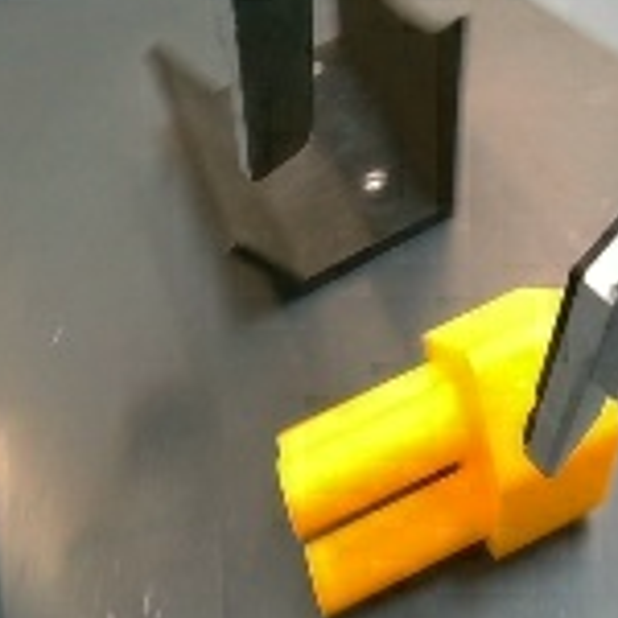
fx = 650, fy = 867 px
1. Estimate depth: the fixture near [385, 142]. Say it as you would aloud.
Thirteen inches
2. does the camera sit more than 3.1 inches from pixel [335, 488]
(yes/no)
Yes
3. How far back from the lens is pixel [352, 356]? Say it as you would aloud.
Eleven inches
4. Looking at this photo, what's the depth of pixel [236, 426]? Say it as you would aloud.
Ten inches
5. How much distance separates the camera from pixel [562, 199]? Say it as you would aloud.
Twelve inches
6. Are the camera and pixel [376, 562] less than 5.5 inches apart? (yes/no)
No
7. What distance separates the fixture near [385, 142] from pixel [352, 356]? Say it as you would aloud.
Four inches
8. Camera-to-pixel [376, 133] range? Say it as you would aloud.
Thirteen inches
